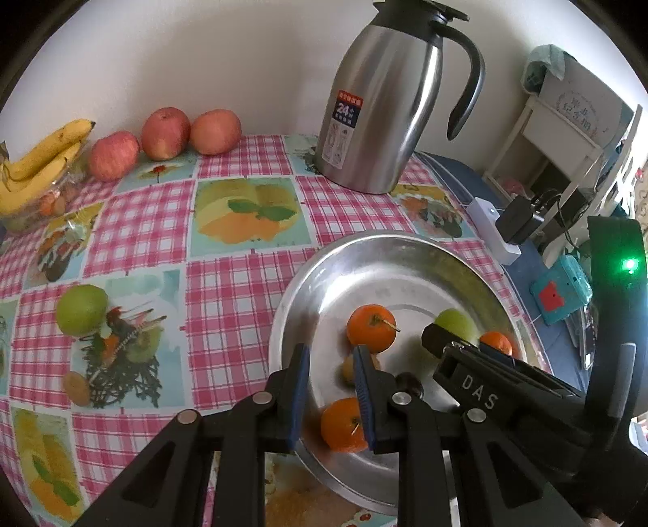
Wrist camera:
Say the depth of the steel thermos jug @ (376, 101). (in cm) Looks like 20.6 cm.
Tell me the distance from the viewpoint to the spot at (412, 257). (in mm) That's 230 mm.
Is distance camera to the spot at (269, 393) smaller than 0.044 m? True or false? false
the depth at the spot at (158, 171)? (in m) Roughly 0.249 m from the viewpoint.
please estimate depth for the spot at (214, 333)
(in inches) The depth is 6.6 in.
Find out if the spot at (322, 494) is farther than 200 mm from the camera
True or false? false
